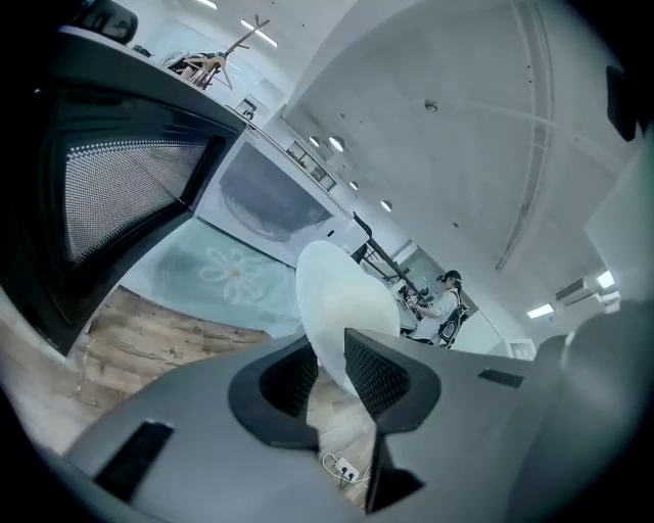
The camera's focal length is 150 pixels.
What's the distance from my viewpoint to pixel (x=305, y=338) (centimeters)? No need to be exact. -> 9
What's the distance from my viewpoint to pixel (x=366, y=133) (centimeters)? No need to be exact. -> 324
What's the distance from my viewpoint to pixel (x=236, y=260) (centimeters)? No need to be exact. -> 33
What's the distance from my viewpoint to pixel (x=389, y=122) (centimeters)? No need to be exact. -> 249
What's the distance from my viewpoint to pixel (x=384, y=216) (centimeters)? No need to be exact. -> 588
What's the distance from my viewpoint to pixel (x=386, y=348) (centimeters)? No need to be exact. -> 7
